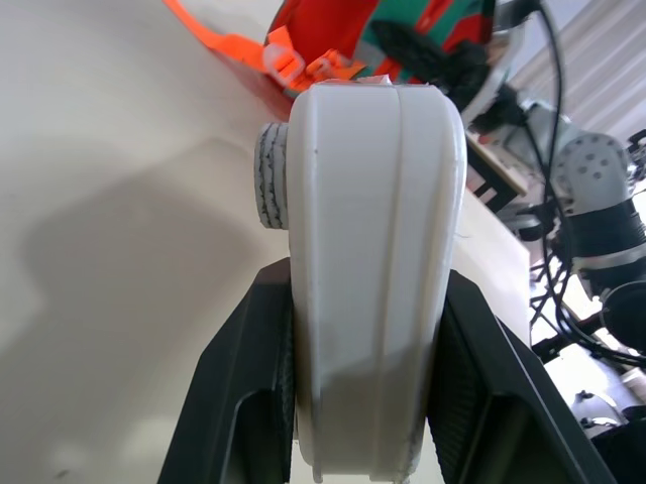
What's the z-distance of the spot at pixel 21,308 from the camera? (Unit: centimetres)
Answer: 13.2 cm
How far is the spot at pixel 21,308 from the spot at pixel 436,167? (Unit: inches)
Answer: 5.6 in
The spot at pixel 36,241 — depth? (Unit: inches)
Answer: 5.8 in
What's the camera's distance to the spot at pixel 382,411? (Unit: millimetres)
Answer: 72 mm
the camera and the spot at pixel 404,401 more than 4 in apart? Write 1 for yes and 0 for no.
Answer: 0
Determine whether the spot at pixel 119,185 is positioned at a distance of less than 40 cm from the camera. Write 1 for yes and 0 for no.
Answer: 1
